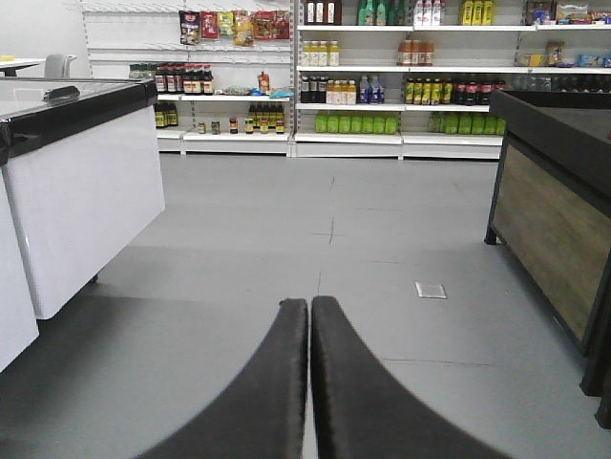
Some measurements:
As far as I can tell, pixel 252,34 is 4.1 meters from the camera.
Pixel 458,151 has a depth from the camera of 3.9 meters.
From the lens, pixel 231,71 is about 4.2 meters away.
The nearer to the camera, of pixel 111,150 and pixel 127,269, is pixel 111,150.
From the lens, pixel 74,314 is about 1.8 meters away.
Pixel 557,59 lies at roughly 3.8 meters from the camera.
The distance separating pixel 74,314 and pixel 111,150 is roughly 0.7 meters.
